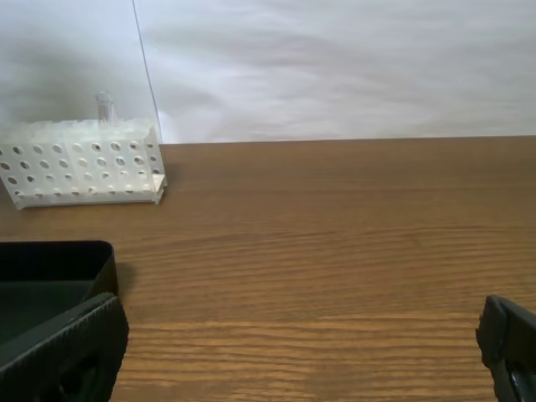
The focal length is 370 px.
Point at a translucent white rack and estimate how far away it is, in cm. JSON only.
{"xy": [85, 161], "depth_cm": 44.2}
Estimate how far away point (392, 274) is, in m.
0.35
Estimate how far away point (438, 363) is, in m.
0.27
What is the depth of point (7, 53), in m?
0.55
